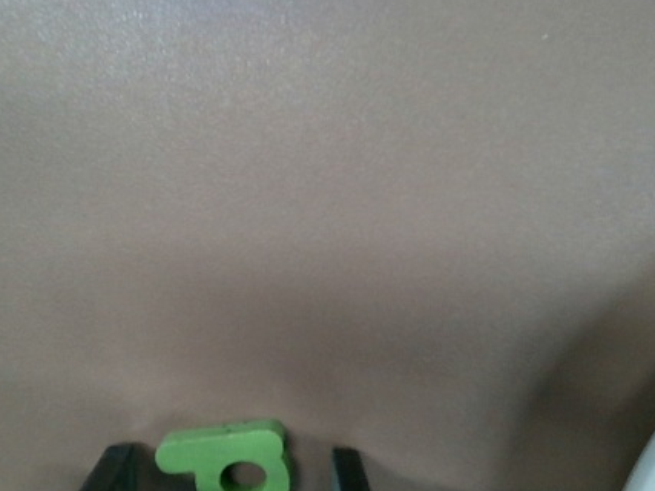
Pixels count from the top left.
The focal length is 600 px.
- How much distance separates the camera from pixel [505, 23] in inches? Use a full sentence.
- The range from the camera to pixel [505, 23] is 5.6 inches.
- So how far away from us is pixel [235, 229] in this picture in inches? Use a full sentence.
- In this image, the depth of pixel [235, 229] is roughly 5.7 inches.
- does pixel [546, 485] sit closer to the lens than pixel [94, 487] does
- nope
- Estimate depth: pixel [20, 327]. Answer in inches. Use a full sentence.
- The camera is separated from pixel [20, 327] by 5.8 inches.
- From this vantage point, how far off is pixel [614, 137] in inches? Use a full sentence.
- Pixel [614, 137] is at a depth of 5.7 inches.
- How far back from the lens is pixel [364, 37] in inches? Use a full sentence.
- The camera sees pixel [364, 37] at a depth of 5.6 inches.
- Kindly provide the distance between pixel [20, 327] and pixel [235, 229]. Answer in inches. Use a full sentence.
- The Euclidean distance from pixel [20, 327] to pixel [235, 229] measures 2.4 inches.
